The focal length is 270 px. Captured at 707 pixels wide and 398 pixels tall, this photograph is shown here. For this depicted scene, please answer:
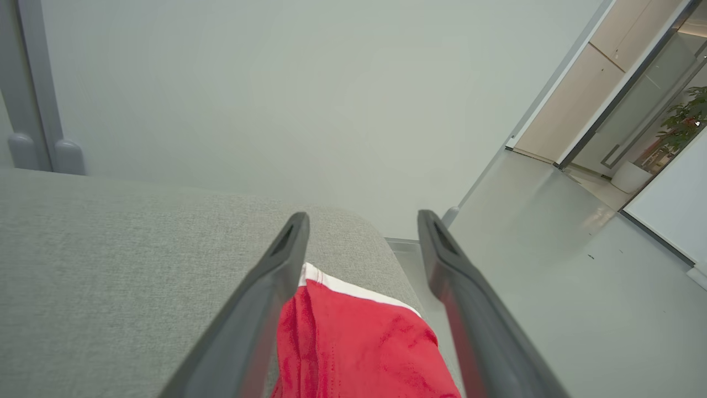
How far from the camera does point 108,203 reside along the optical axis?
10.48 inches

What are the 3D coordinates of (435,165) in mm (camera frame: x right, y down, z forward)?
(231, -93, 761)

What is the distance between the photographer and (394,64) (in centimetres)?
55.9

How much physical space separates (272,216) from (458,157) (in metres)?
0.588

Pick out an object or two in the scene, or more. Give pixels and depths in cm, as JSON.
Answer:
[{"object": "grey padded table", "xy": [111, 249], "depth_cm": 22.8}]

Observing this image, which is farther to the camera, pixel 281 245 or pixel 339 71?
pixel 339 71

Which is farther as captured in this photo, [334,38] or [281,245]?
[334,38]

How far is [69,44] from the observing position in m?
0.404

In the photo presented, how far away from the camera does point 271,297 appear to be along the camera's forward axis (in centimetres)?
7.3

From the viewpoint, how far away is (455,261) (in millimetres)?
80

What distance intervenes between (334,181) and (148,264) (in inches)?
19.81

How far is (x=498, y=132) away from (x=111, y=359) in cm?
85.1

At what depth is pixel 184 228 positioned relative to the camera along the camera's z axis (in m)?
0.278

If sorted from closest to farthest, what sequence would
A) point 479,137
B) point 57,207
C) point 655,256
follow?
point 57,207 < point 479,137 < point 655,256

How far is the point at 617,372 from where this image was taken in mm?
951

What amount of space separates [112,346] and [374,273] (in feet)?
0.834

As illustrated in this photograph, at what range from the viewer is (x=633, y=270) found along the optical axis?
5.939 feet

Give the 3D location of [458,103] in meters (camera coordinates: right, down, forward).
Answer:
(0.255, -0.229, 0.654)
